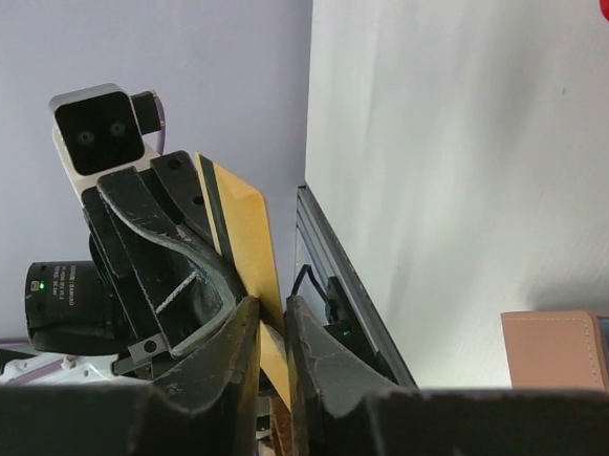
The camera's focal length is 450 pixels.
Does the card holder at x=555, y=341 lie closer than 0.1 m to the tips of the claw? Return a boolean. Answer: false
